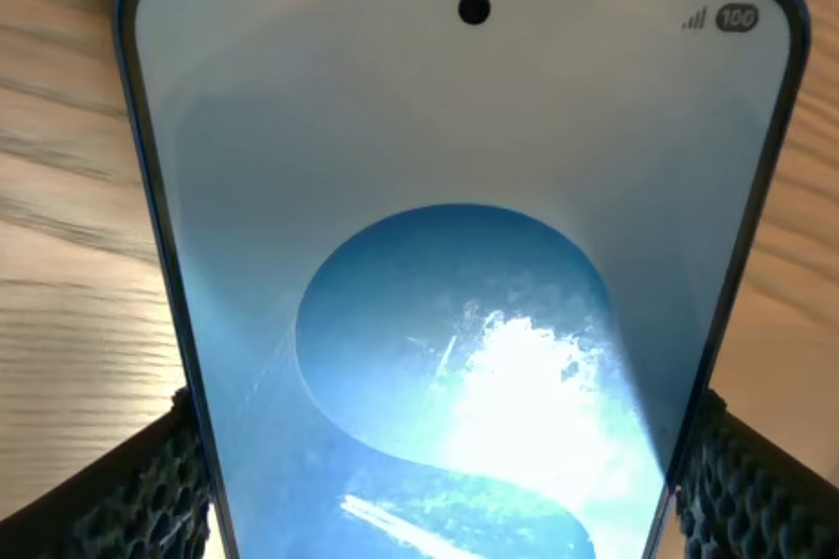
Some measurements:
Is the phone seen at column 458, row 135 at a distance of less than 30 millimeters from the tips of the gripper fingers?
Answer: No
